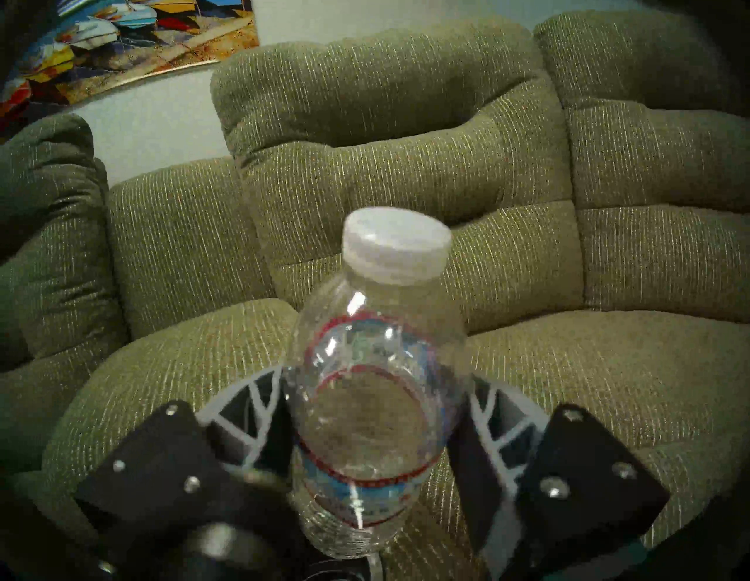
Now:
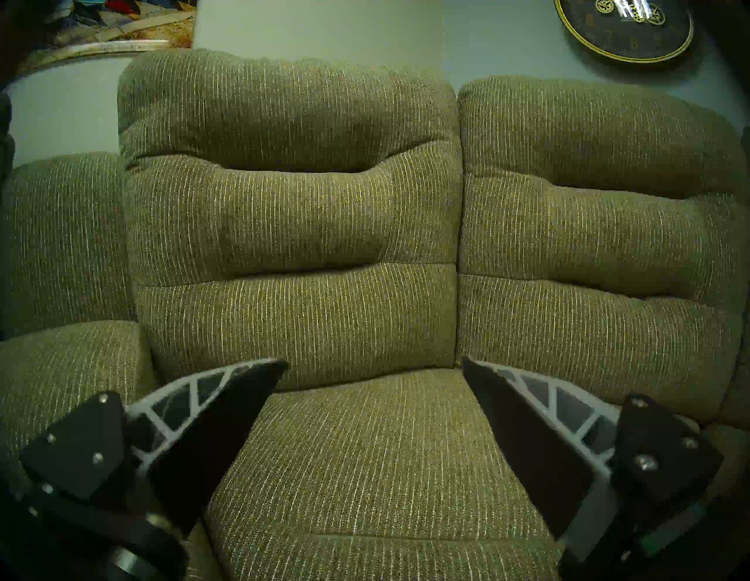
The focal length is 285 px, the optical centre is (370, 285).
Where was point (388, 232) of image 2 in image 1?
[503, 176]
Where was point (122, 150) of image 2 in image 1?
[235, 149]
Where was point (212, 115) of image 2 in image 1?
[315, 99]
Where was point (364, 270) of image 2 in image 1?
[484, 219]
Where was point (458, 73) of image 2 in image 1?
[516, 19]
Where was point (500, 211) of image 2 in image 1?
[609, 139]
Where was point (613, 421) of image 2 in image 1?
on the gripper
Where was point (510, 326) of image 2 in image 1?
[640, 254]
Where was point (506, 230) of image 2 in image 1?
[620, 157]
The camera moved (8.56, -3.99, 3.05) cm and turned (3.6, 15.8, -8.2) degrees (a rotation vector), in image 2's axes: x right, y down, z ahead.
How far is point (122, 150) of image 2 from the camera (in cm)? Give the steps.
Match in image 1: (235, 149)
Lens distortion: too large to triangulate
Estimated depth ≈ 43.9 cm
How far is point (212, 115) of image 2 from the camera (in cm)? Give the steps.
Match in image 1: (315, 99)
Lens distortion: too large to triangulate
Estimated depth ≈ 44.7 cm
